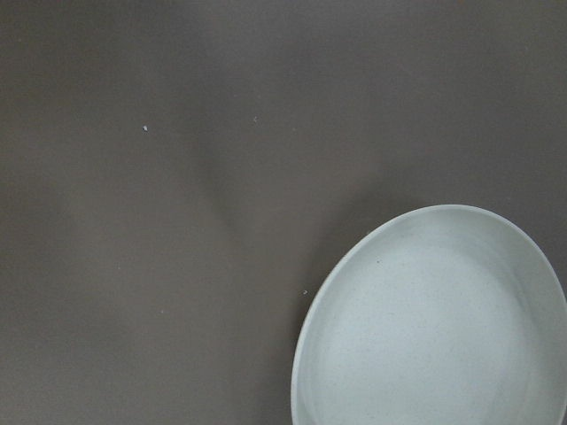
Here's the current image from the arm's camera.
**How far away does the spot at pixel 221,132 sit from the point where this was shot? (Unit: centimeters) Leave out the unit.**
23.0

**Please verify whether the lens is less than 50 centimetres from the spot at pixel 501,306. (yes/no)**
Yes.

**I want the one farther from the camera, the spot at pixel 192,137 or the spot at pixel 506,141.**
spot at pixel 506,141

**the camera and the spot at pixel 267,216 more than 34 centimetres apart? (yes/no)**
No.

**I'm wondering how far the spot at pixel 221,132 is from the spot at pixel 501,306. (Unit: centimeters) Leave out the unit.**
22.4

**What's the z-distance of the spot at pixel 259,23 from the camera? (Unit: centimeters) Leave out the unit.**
23.6

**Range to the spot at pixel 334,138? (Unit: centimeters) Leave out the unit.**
25.1

